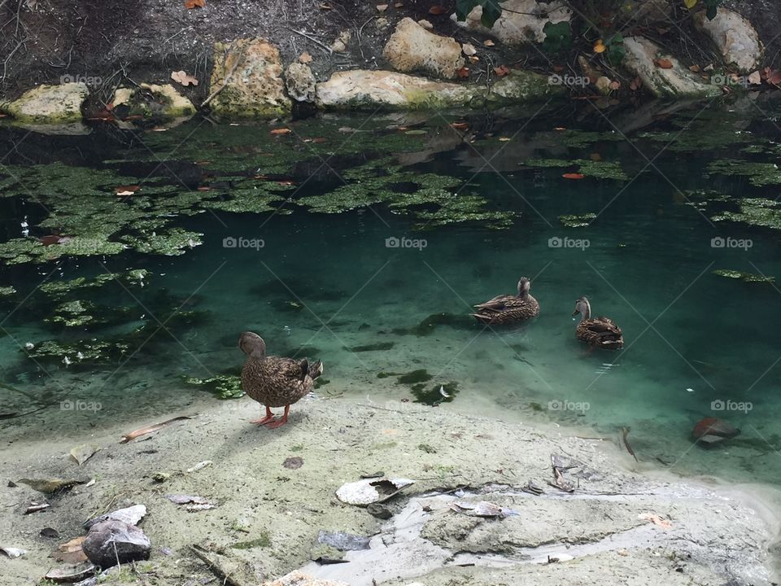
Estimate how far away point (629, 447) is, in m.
4.984
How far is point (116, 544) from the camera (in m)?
3.596
